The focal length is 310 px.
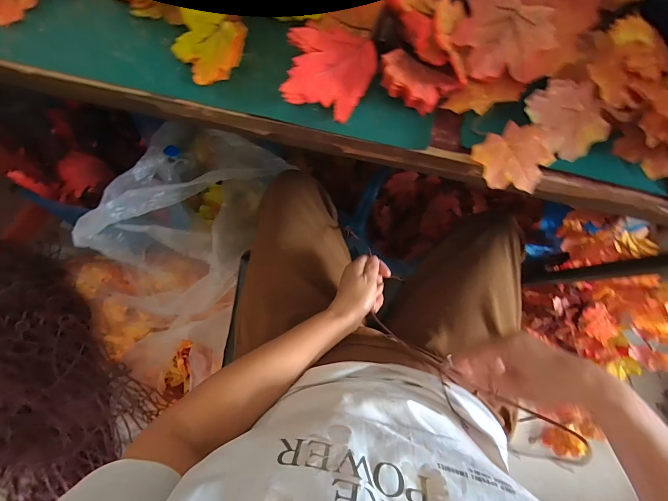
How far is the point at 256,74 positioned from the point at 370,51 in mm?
123

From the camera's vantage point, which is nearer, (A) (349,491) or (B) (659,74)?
(A) (349,491)

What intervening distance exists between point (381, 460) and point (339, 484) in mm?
41

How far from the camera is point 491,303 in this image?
488mm

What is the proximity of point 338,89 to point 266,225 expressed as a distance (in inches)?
10.48

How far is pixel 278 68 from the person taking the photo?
1.092ft

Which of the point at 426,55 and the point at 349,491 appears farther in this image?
the point at 426,55

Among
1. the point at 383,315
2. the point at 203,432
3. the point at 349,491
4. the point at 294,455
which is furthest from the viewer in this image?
the point at 383,315

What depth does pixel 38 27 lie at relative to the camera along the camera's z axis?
1.107 feet

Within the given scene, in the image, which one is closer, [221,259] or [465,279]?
[465,279]

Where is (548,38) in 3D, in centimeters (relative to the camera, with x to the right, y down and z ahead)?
(20.4, -20.2, 29.3)

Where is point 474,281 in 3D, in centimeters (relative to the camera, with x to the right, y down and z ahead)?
(22.7, 5.0, 49.9)

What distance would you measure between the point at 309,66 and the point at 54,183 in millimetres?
799

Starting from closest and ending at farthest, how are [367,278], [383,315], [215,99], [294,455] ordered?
[294,455], [215,99], [367,278], [383,315]

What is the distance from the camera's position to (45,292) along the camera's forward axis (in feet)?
2.185

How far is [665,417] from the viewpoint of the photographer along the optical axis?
0.974 m

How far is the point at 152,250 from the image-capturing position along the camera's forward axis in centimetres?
64.1

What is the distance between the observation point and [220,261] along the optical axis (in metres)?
0.657

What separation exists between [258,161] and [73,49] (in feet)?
1.275

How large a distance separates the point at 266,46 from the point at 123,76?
156 millimetres

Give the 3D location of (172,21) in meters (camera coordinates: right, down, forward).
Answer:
(-0.175, -0.249, 0.334)

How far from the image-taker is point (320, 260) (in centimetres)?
50.4

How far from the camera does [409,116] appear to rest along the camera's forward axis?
1.064 feet
